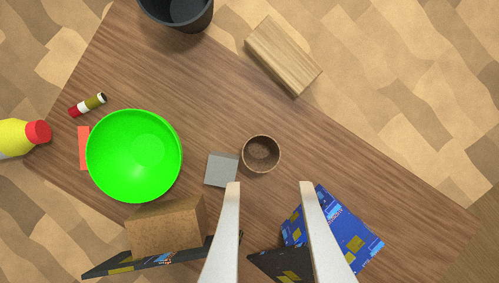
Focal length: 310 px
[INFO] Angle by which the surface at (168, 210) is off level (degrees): 90
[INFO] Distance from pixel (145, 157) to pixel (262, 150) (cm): 16.2
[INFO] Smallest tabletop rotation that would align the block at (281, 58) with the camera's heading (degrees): 46
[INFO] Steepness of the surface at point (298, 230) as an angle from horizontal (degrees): 90
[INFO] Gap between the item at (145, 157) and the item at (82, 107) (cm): 3.7
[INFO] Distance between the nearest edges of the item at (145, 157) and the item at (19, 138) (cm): 6.9
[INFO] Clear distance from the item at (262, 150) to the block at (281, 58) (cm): 6.1
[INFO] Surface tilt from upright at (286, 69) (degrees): 90
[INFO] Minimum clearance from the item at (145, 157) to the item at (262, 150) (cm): 7.4
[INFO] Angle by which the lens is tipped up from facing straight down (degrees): 7
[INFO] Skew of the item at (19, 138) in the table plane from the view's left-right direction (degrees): 12
